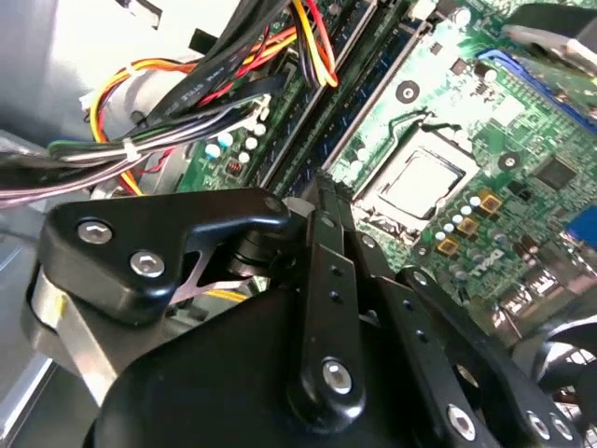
position of the CPU socket wrt camera, x right, y down, z forward, units centimeters?
=> 7.2, -3.0, 20.4
